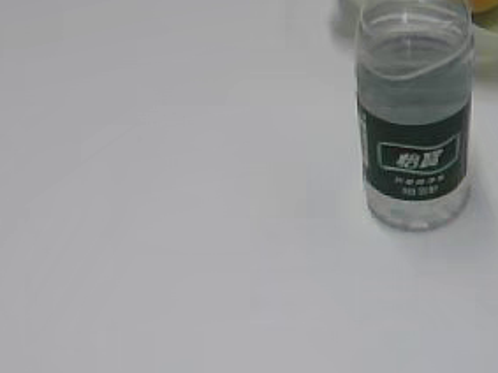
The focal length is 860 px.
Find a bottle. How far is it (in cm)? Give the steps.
Pixel: (416, 21)
Edge pixels: (356, 60), (470, 60)
Span in the image = 470 − 356 = 114 px
Actual span ≈ 5.5 cm
Depth = focal length × actual span / span in the image = 860 × 5.5 / 114 = 41.5 cm
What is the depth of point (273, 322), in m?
0.445
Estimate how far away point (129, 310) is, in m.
0.456
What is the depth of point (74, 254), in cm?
48.6
